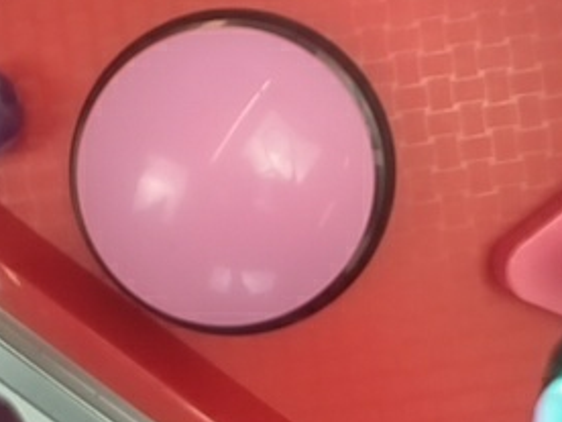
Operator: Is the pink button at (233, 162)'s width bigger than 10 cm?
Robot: no
